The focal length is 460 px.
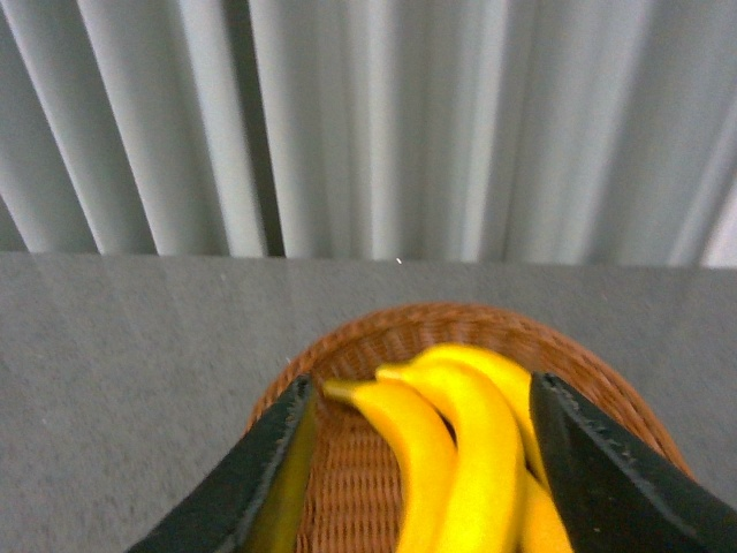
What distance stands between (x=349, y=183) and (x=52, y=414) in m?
0.389

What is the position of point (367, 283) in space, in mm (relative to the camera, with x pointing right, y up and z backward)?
(-1, -2, -546)

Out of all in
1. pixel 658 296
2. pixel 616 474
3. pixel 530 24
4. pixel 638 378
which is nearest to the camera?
pixel 616 474

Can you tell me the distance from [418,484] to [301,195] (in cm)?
38.7

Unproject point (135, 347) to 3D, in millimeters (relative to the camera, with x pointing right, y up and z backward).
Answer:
(-232, -65, -452)

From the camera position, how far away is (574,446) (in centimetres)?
7.9

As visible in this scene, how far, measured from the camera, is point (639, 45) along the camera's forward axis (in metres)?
0.461

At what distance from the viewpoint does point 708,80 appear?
1.571 ft

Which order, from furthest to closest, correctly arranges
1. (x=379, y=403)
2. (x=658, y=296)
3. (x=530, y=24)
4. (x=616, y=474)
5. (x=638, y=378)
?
(x=658, y=296), (x=530, y=24), (x=638, y=378), (x=379, y=403), (x=616, y=474)

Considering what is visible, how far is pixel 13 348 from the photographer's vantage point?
455 millimetres

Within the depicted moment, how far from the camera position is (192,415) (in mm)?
378

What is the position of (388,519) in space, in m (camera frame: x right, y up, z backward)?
(0.013, -0.153, -0.295)

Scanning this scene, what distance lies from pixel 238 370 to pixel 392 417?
17.1 centimetres

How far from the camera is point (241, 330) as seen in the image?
18.59 inches

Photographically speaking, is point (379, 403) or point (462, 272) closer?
point (379, 403)

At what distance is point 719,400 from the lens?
0.380 meters

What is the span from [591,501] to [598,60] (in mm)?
522

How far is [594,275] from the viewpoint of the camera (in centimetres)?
55.4

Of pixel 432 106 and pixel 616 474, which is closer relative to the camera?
pixel 616 474

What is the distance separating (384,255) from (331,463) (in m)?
0.326

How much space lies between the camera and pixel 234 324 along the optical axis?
0.482m

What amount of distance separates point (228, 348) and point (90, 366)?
12.8 centimetres

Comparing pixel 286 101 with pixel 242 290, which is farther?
pixel 242 290
